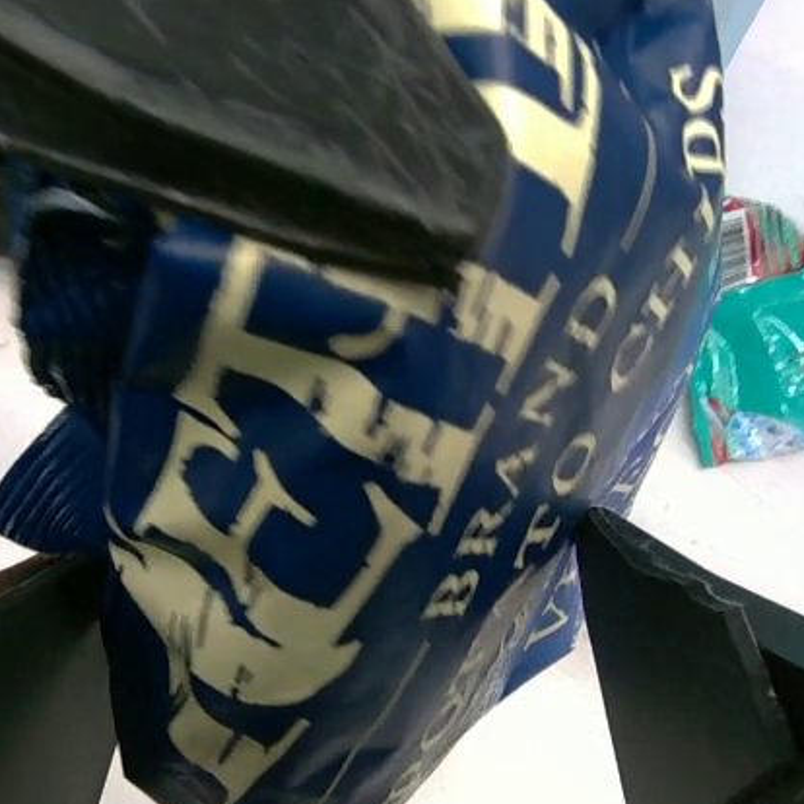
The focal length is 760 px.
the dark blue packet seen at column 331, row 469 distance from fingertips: 8.0 centimetres
